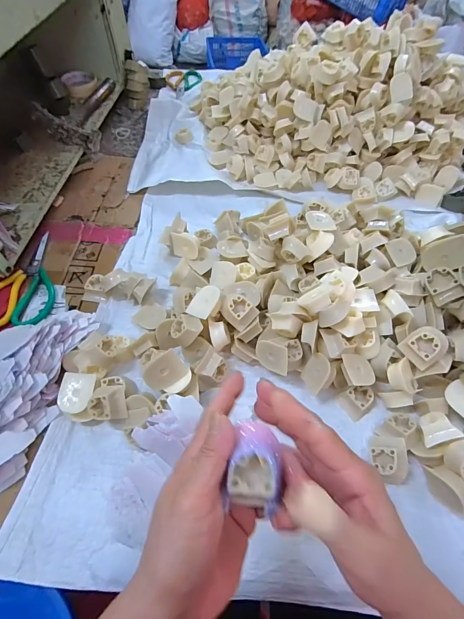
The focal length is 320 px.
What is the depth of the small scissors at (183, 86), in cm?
92.7
